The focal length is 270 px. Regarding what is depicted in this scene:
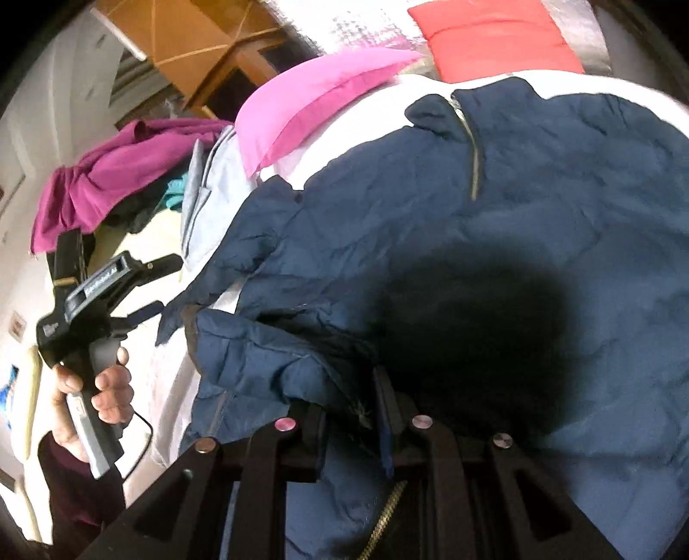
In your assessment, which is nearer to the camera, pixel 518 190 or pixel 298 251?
pixel 518 190

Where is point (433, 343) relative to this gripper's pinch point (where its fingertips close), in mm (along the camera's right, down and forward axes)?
(53, -10, 34)

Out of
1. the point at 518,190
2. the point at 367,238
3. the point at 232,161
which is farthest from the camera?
the point at 232,161

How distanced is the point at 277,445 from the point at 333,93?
0.58 metres

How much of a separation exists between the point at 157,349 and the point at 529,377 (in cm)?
66.9

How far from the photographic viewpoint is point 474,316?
159 millimetres

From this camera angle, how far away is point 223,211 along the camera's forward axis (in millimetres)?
623

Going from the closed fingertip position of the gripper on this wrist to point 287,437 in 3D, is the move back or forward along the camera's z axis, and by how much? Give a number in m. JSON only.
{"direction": "back", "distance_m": 0.054}

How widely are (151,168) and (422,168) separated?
2.483ft

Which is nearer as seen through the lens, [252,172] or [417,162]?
[417,162]

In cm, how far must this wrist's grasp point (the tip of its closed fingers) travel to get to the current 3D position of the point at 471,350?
8.0

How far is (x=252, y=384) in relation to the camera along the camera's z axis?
119 mm

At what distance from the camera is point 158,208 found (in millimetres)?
630

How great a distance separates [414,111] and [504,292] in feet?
0.94

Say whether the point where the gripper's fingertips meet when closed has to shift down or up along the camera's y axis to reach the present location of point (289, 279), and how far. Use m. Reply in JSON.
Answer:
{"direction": "up", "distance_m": 0.063}

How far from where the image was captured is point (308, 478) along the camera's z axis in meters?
0.07

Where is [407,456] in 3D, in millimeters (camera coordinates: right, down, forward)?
(18, 48, 71)

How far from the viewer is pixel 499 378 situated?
140mm

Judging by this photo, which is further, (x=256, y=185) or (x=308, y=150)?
(x=256, y=185)

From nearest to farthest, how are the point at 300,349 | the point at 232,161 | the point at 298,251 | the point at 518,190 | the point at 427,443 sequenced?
the point at 427,443 → the point at 300,349 → the point at 518,190 → the point at 298,251 → the point at 232,161

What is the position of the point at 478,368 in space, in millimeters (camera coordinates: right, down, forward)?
(81, 42, 150)

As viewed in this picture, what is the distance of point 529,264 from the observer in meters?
0.15

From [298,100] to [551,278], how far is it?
1.765 ft

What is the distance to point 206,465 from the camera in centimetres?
5.8

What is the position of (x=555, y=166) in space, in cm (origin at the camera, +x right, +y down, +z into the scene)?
(18.8, -12.4, 16.2)

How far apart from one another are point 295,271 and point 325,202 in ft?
0.33

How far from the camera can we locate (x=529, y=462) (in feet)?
0.18
